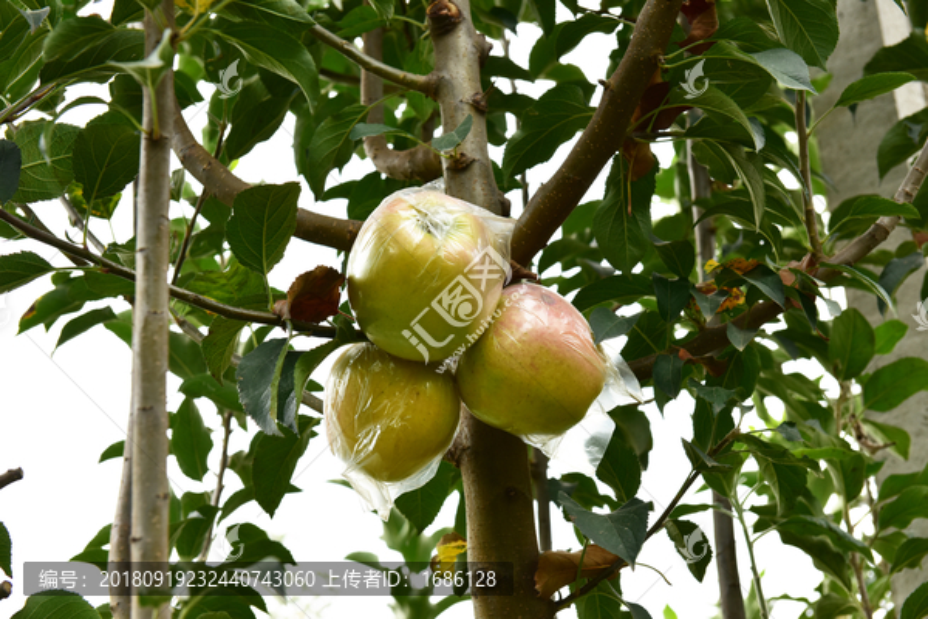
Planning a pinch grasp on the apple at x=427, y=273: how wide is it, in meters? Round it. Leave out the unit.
0.08
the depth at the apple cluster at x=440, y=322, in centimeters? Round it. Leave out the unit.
52
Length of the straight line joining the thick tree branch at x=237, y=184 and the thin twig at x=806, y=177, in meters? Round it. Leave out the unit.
0.33
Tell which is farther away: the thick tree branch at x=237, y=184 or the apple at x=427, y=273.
thick tree branch
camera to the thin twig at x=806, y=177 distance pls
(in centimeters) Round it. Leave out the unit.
68
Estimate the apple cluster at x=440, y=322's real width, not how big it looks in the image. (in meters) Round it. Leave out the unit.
0.13
